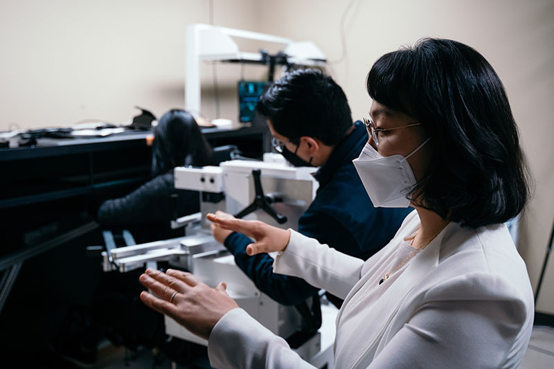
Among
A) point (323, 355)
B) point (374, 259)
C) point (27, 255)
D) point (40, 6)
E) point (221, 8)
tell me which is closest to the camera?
point (374, 259)

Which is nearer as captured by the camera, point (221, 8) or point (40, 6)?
point (40, 6)

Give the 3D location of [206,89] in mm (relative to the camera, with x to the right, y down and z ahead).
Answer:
(-564, -761, 3434)

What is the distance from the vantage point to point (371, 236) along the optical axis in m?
1.04

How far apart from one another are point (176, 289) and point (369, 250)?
526 millimetres

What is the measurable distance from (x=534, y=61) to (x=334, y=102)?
459 mm

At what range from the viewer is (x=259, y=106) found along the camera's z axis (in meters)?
1.20

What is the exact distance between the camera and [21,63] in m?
2.28

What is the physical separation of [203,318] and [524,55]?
88cm

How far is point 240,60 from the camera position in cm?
294

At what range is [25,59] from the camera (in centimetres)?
229

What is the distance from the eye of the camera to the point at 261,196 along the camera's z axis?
1.29 metres

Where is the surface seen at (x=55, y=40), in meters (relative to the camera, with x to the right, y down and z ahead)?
(-1.25, -0.81, 2.41)

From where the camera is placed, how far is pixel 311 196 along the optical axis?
1228 mm

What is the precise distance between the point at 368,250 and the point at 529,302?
543mm

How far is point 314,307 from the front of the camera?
126cm

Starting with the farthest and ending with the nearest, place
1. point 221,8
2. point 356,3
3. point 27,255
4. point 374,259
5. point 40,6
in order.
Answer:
point 221,8 > point 356,3 > point 40,6 > point 27,255 > point 374,259

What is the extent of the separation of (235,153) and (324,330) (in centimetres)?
94

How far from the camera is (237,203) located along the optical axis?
4.55 ft

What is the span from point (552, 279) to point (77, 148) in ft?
6.07

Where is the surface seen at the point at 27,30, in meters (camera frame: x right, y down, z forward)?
(-1.33, -0.82, 2.28)

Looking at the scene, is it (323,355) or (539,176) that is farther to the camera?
(323,355)

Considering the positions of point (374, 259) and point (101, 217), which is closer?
point (374, 259)
